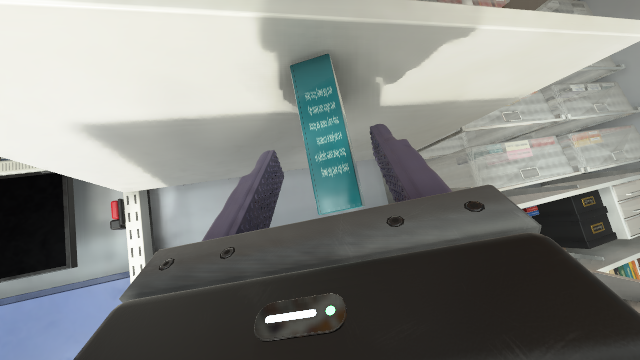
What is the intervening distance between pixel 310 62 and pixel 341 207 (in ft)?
0.343

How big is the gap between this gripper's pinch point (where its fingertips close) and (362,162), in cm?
49.0

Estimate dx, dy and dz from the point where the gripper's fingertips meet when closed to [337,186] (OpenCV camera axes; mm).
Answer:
(8, 25, -23)

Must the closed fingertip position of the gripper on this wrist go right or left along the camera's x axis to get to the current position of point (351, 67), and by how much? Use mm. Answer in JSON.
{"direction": "right", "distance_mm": 22}

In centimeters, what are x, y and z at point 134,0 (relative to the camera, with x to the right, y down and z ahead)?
(-8.7, -8.4, 11.5)

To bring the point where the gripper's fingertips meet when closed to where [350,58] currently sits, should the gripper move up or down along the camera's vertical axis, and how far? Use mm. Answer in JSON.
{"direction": "up", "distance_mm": 71}

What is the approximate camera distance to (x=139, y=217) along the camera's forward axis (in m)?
0.455

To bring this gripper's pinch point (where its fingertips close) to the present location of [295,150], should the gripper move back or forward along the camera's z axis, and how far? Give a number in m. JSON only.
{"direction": "forward", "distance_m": 0.214}

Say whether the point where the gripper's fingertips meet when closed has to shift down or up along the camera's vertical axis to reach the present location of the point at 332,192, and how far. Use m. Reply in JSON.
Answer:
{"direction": "down", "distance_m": 0.029}

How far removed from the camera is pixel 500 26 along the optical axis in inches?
7.23

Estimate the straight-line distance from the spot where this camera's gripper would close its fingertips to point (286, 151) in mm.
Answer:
219

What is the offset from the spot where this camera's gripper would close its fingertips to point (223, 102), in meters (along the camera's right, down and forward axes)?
(-0.086, -0.046, 0.026)

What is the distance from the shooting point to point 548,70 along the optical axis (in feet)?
0.915

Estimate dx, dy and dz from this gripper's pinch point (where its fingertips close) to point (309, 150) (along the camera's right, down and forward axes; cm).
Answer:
(-1.1, 0.0, -1.7)

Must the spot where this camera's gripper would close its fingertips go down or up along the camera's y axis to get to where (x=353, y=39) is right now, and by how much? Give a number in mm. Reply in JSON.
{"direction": "up", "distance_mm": 73}

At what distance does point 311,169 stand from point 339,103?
0.160 ft

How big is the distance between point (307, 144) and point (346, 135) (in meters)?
0.027

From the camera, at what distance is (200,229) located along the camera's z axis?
1.726 ft

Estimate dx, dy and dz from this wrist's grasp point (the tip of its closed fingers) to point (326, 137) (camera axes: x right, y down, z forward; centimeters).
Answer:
(0.1, -0.8, -1.8)

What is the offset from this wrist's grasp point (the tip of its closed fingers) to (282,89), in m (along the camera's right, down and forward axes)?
(-0.035, -0.056, 0.024)
